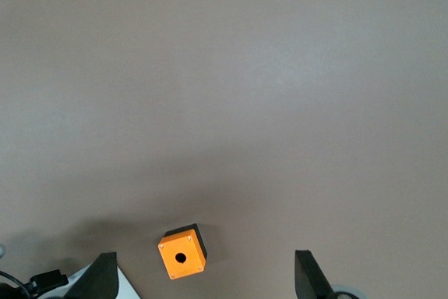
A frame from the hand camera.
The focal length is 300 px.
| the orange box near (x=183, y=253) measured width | 86 mm |
